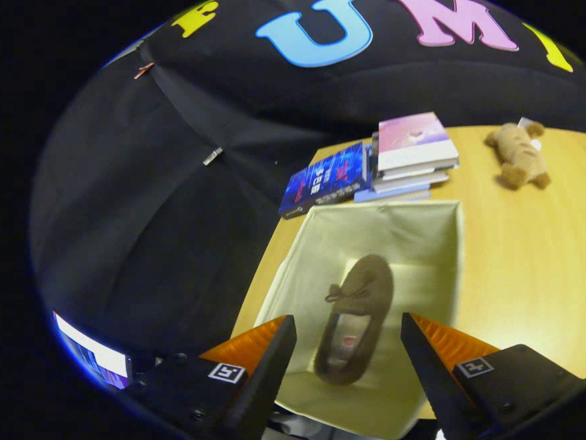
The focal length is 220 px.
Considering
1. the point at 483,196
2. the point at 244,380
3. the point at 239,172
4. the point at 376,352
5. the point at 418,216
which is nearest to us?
the point at 244,380

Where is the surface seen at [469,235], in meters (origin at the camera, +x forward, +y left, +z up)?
(0.283, -0.299, -0.026)

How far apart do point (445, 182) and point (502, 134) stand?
0.222 m

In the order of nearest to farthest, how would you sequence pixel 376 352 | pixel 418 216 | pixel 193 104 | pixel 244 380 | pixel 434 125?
1. pixel 244 380
2. pixel 418 216
3. pixel 376 352
4. pixel 434 125
5. pixel 193 104

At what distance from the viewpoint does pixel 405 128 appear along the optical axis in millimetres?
437

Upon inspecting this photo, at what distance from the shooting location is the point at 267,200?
42.67 inches

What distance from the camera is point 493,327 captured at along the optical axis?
163 mm

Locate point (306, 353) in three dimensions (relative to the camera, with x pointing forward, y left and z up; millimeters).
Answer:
(284, -8, -237)

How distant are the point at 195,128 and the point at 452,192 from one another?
967mm

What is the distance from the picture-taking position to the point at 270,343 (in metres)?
0.105

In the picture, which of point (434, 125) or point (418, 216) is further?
point (434, 125)

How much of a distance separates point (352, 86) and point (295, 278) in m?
0.658

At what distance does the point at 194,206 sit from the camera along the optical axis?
0.814 metres

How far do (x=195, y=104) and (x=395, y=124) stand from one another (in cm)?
78.9

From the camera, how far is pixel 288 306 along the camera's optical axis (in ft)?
0.850

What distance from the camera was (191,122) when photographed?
78.3cm

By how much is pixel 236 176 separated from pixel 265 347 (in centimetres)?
94.9

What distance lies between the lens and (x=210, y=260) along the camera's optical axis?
82.3cm

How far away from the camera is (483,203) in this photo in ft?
0.978

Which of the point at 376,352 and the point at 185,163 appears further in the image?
the point at 185,163

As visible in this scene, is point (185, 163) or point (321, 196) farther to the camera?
point (185, 163)

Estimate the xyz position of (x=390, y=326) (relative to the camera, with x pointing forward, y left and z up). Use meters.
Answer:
(0.264, -0.137, -0.183)

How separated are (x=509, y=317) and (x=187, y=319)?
93.1 centimetres
